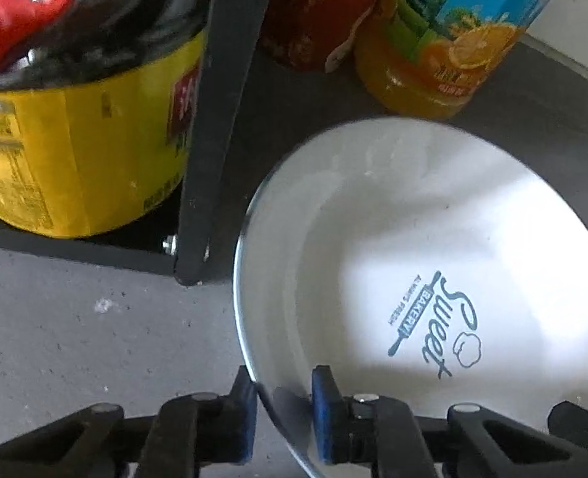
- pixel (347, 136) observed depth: 8.0 inches
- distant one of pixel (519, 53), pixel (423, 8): Pixel (519, 53)
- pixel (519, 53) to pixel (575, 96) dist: 2.9 inches
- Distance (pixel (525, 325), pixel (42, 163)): 8.6 inches
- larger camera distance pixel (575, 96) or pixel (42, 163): Pixel (575, 96)
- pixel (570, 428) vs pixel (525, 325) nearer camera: Pixel (570, 428)
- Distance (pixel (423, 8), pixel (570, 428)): 8.2 inches
